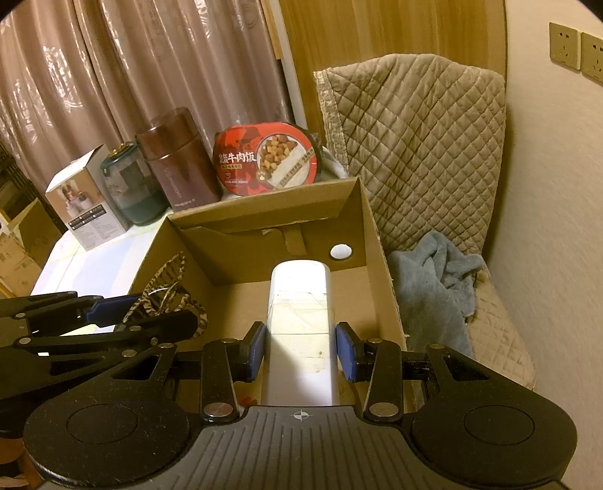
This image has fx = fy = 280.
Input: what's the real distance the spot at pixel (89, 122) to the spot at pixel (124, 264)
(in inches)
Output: Going straight from the spot at pixel (89, 122) to the spot at pixel (124, 264) covers 49.0 inches.
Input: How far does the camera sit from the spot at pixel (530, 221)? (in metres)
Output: The z-distance from the camera to the spot at pixel (530, 221) is 0.522 metres.
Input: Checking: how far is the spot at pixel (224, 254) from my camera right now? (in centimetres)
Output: The spot at pixel (224, 254) lies at roughly 32.6 centimetres from the camera.
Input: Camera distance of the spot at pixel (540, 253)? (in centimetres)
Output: Looking through the camera, the spot at pixel (540, 253) is about 50.7 centimetres away.
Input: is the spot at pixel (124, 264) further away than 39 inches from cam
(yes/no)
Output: No.
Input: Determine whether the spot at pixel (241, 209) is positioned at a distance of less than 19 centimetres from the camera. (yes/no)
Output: No.
